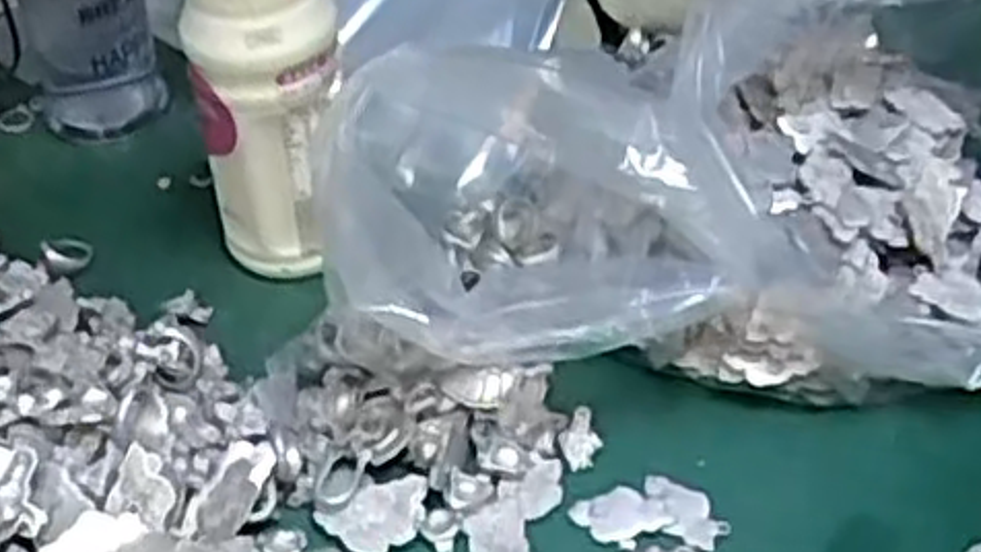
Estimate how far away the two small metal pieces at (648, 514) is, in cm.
48.7
